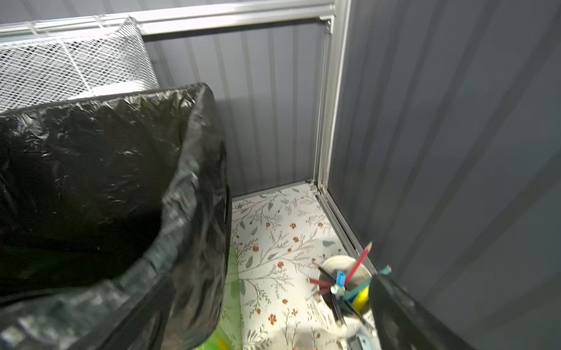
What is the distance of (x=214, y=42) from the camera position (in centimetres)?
39.8

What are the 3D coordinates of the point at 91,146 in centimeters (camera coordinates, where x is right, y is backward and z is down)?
(-29.5, -30.1, -4.2)

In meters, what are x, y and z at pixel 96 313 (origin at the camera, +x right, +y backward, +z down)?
(-0.079, -0.085, 0.056)

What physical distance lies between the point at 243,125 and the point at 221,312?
0.406 meters

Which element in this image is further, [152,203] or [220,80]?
[220,80]

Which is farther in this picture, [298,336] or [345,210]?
[345,210]

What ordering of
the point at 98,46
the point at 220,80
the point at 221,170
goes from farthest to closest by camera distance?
the point at 220,80, the point at 98,46, the point at 221,170

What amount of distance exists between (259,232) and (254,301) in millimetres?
157

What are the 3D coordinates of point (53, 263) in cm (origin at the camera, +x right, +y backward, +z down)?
(-34.0, -28.9, 12.4)

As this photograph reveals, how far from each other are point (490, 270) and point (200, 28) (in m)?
0.555

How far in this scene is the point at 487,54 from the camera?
21.1 centimetres

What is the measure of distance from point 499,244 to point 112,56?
58.6cm

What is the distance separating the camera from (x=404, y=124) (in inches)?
12.93

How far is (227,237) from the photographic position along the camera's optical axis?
0.839 ft

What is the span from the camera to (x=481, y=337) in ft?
0.933

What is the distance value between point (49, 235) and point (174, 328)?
311mm

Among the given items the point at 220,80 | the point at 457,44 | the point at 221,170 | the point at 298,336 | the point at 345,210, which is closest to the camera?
the point at 221,170

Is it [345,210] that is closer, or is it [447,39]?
[447,39]

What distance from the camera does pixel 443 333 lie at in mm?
66

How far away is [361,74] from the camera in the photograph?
1.335 ft

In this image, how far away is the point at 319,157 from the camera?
642mm

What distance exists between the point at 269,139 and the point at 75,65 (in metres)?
0.404

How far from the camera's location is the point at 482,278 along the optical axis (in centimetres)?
26.6
